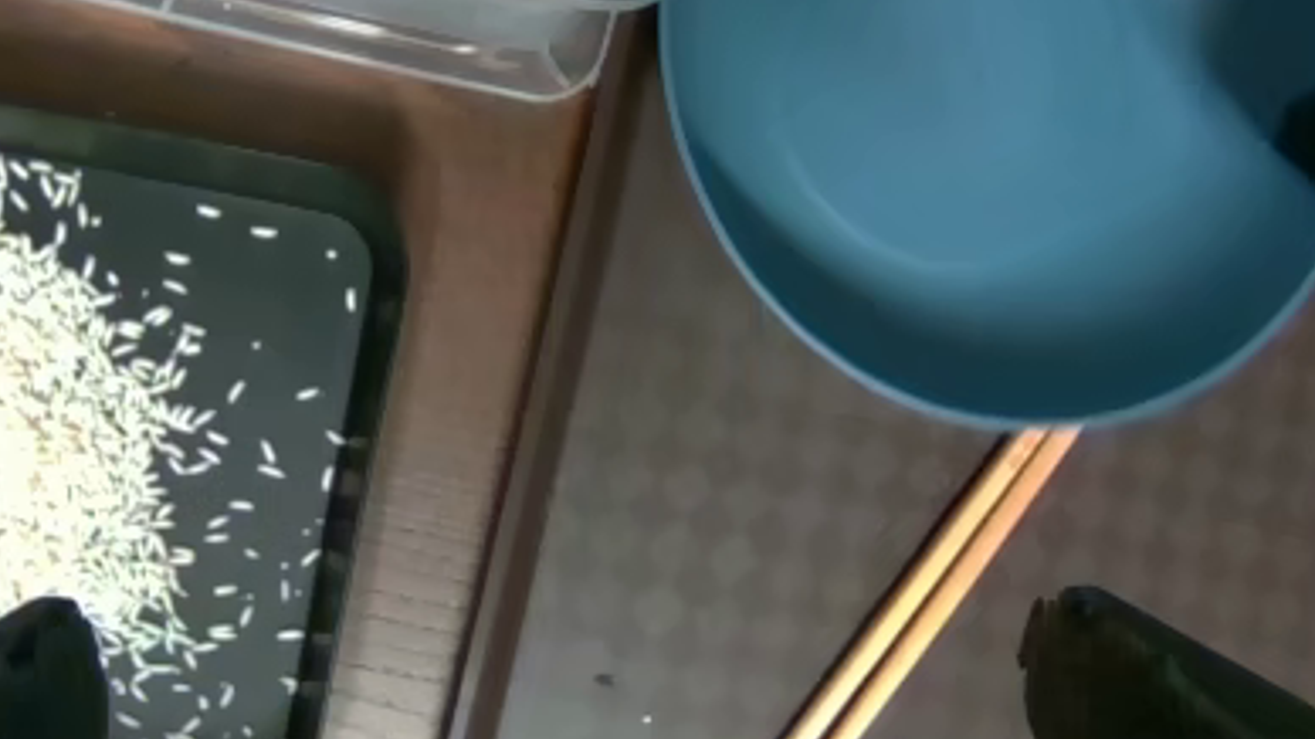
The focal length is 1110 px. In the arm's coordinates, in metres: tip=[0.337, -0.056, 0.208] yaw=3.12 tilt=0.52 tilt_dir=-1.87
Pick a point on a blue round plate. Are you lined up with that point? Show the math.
Blue round plate: at (1011, 8)
Going straight down, the gripper lands at: (434, 417)
Gap right in the image ≈ 0.171 m
Gap up in the image ≈ 0.122 m
Image right, in the arm's axes = (cos(yaw), sin(yaw)) = (cos(3.12), sin(3.12)) = (-1.000, 0.022)
Image up, in the arm's axes = (-sin(yaw), cos(yaw)) = (-0.022, -1.000)
Move = gap right × image right + gap up × image up = 0.171 × (-1.000, 0.022) + 0.122 × (-0.022, -1.000) = (-0.174, -0.118) m
Goal = tip + move = (0.337, -0.056) + (-0.174, -0.118) = (0.163, -0.174) m
Distance to move = √((-0.174)² + (-0.118)²) = 0.210 m
Lined up (within 0.02 m)? 0.210 ≥ 0.02, so no
